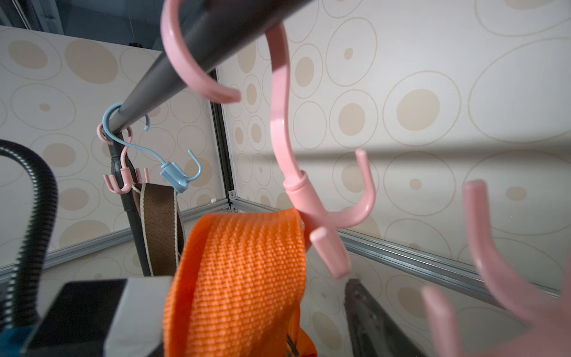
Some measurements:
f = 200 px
Q1. To push the blue hook off the nearer of the photo's left and right edges, which side of it do I poke, left or right?
A1. right

Q2. If the left and right halves of the photo were swapped, would the blue hook end up in the left half?
A2. no

